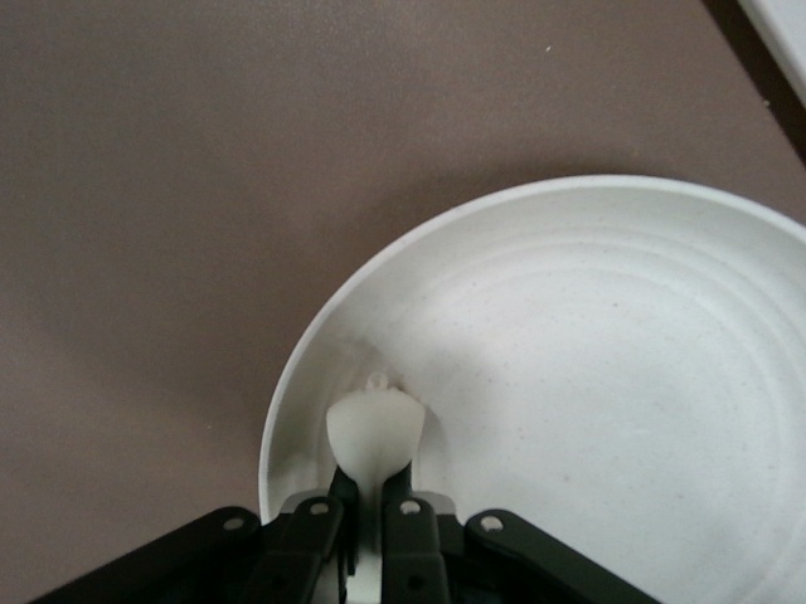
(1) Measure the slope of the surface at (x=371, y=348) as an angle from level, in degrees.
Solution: 27
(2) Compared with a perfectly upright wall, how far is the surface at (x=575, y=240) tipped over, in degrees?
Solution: 59
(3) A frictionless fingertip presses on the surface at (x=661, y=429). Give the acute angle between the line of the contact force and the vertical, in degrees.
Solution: 2
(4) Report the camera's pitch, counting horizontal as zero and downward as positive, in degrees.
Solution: 78
